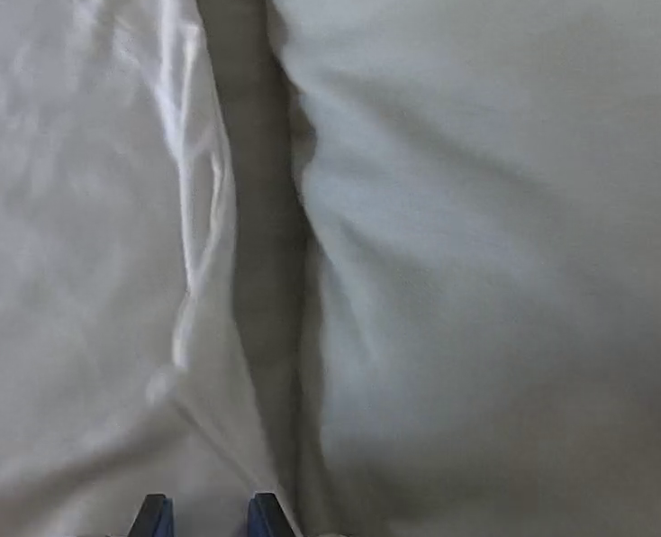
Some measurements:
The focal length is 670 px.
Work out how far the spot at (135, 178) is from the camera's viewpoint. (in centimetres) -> Close to 17.4 centimeters.
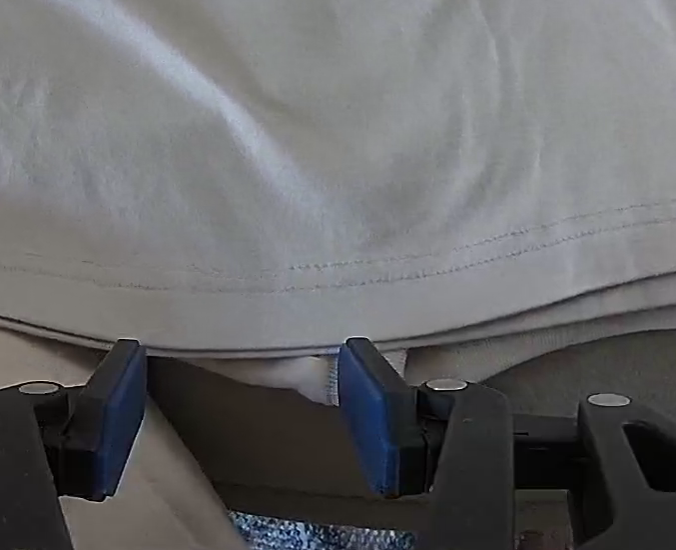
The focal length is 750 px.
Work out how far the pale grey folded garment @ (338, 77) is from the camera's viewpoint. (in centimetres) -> Close to 22.4 centimeters.
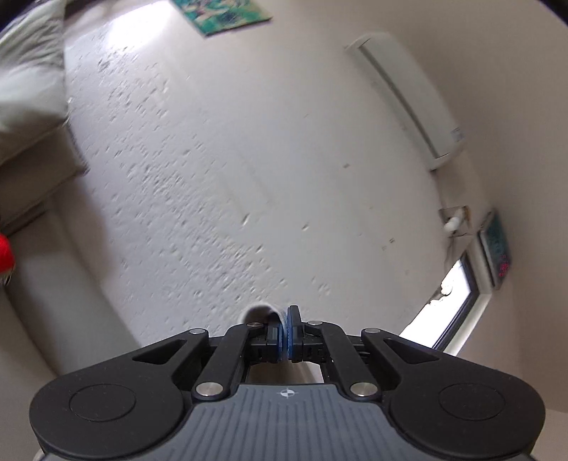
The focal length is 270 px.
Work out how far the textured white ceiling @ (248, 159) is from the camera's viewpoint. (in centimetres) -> Close to 96.2 centimeters.
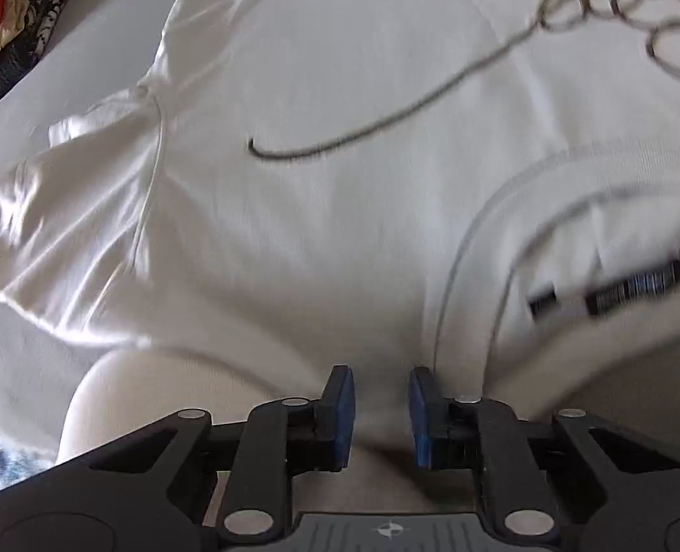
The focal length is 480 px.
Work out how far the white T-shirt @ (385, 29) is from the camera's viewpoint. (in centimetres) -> Close to 22.5 centimeters.
